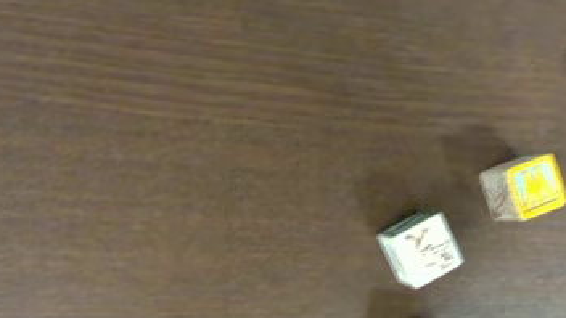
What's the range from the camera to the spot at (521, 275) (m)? About 0.303 m.
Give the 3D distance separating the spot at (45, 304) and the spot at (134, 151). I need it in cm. I get 9.2 cm.
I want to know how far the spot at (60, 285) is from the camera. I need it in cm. About 27.8 cm.
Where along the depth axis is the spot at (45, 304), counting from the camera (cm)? 27.6 cm, roughly.
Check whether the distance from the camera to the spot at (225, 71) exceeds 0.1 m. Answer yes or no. Yes.
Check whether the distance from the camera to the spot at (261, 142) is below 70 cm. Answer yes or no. Yes.
